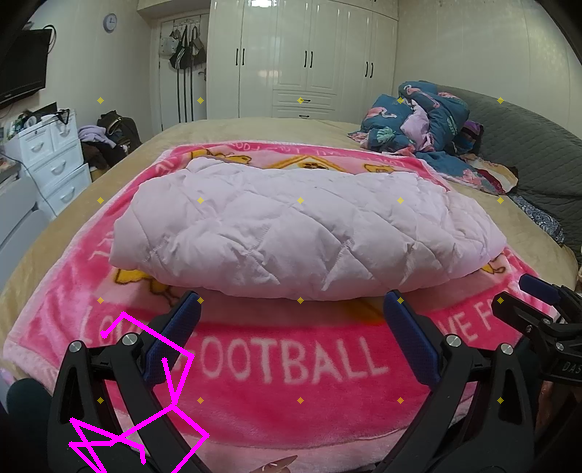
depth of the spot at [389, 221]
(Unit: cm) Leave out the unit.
26.2
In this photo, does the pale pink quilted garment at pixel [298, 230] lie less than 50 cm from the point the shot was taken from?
yes
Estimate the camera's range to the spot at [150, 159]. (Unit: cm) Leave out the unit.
72.8
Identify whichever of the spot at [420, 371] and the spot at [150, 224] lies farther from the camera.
spot at [150, 224]
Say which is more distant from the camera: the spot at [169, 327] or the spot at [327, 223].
spot at [327, 223]
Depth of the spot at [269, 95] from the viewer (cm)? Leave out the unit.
233.3
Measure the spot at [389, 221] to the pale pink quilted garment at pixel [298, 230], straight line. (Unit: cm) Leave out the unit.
12.0
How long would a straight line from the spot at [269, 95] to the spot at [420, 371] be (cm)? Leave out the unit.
284.4
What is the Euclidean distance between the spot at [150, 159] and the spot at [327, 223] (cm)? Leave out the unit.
81.8
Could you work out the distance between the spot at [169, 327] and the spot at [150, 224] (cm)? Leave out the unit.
16.4
